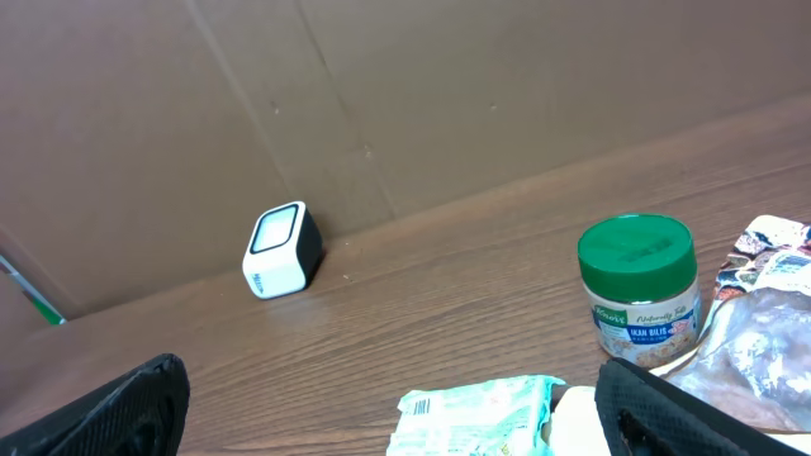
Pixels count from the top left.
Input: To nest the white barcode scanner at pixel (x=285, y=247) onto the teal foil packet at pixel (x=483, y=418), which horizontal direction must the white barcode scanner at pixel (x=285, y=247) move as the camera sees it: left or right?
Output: Right
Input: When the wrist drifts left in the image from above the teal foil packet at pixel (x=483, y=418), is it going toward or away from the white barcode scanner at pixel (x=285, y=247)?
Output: Toward
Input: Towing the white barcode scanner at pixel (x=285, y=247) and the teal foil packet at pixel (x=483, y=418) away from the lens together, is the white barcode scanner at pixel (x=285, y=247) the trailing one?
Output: No
